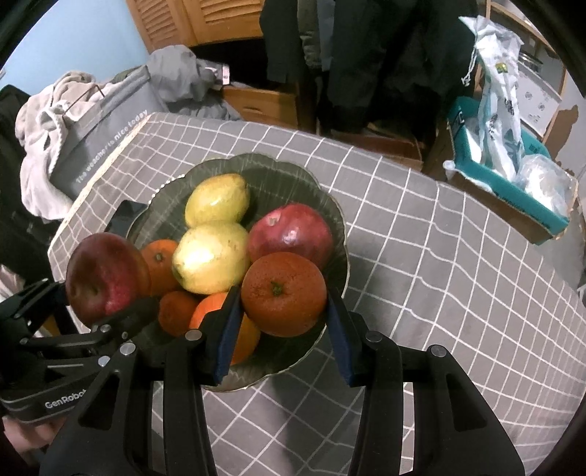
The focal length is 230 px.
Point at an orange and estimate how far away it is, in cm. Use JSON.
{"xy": [284, 293], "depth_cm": 9.6}
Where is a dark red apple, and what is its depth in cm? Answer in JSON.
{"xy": [296, 229], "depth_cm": 16.6}
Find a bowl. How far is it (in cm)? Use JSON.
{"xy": [275, 184], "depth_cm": 24.6}
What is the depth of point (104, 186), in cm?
32.7
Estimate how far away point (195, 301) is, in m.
0.196
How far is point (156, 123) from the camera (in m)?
0.373
